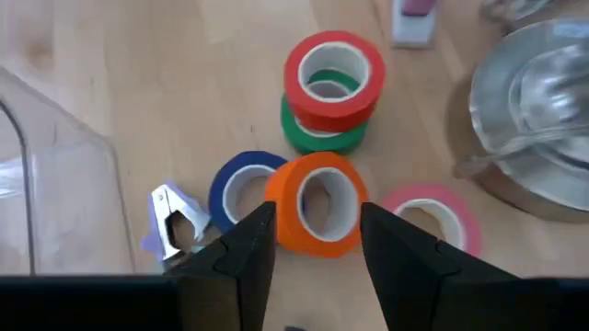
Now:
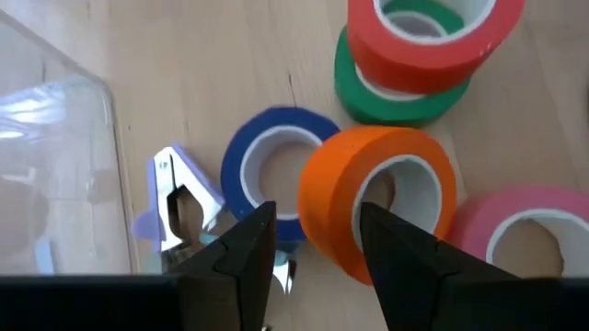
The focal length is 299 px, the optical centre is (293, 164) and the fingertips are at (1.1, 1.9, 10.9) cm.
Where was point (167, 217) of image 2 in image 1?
[165, 234]
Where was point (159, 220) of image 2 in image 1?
[160, 237]
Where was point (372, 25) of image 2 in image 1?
[299, 92]
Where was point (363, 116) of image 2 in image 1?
[305, 150]
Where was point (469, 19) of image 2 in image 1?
[360, 83]
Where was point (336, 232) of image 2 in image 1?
[292, 226]
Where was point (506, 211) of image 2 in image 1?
[398, 201]
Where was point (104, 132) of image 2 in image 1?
[108, 178]
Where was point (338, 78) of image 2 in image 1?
[285, 127]
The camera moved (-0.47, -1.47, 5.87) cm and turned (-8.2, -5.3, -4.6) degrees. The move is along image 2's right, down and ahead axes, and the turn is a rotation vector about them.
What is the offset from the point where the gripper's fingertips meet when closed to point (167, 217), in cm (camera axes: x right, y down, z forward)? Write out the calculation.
In image 1: (165, 234)
Lens distortion: small
With the camera's turn undone = (165, 234) rotated by (8.2, 5.3, 4.6) degrees = (196, 180)
Shift in y = 180 - 217 = -37 px
Pixels from centre = 180 - 164 = 16 px
Depth = (focal length × move down - pixels from centre × move ahead) / shift = (299 × (-1.47) - 16 × 5.87) / (-37) = (-439.53 - 93.92) / (-37) = -533.45 / (-37) = 14.4 cm
Right of the camera = (x - centre x) × depth / focal length = (167 - 293) × 14.4 / 299 = -6.1 cm
Down from the camera = (y - centre y) × depth / focal length = (217 - 164) × 14.4 / 299 = 2.6 cm
From the fingertips = (right, down, depth) - fingertips = (-6.1, 2.6, 14.4) - (1.1, 1.9, 10.9) = (-7.2, 0.7, 3.5) cm
Between the fingers? no
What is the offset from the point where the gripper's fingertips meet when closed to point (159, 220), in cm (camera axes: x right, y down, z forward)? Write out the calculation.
In image 1: (160, 237)
Lens distortion: small
With the camera's turn undone = (160, 237) rotated by (8.2, 5.3, 4.6) degrees = (191, 182)
Shift in y = 182 - 220 = -38 px
Pixels from centre = 182 - 164 = 18 px
Depth = (focal length × move down - pixels from centre × move ahead) / shift = (299 × (-1.47) - 18 × 5.87) / (-38) = (-439.53 - 105.66) / (-38) = -545.19 / (-38) = 14.3 cm
Right of the camera = (x - centre x) × depth / focal length = (159 - 293) × 14.3 / 299 = -6.4 cm
Down from the camera = (y - centre y) × depth / focal length = (220 - 164) × 14.3 / 299 = 2.7 cm
From the fingertips = (right, down, depth) - fingertips = (-6.4, 2.7, 14.3) - (1.1, 1.9, 10.9) = (-7.5, 0.8, 3.4) cm
Between the fingers? no
